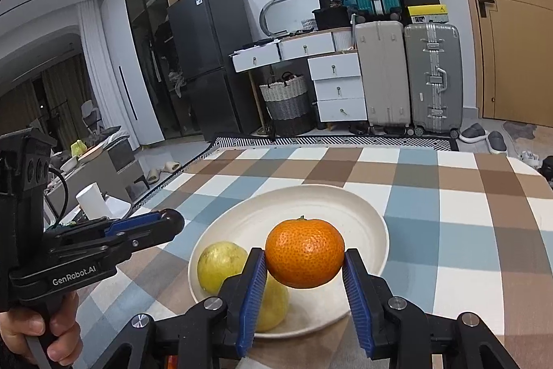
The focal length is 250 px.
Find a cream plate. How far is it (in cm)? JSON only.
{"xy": [245, 225], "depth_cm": 29.4}
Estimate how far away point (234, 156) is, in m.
0.518
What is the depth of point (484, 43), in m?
1.223
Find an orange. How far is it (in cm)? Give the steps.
Location: (304, 251)
Endpoints: (265, 252), (344, 252)
Size in the image = 344 - 265 = 79 px
Physical size ≈ 3.6 cm
Distance from the camera = focal length × physical size / size in the image = 250 × 3.6 / 79 = 11.4 cm
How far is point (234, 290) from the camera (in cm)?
8.7
